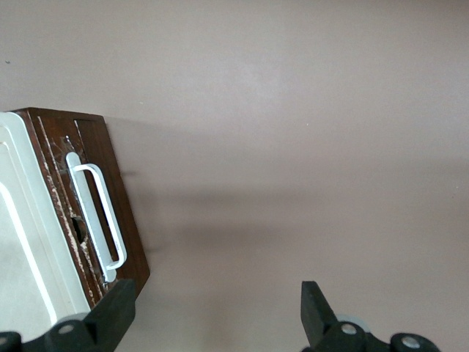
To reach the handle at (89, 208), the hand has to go left.
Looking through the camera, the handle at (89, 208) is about 43 centimetres away.
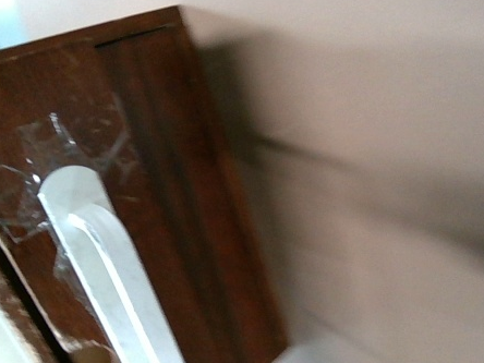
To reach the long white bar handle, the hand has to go left.
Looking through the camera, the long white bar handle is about 26 centimetres away.
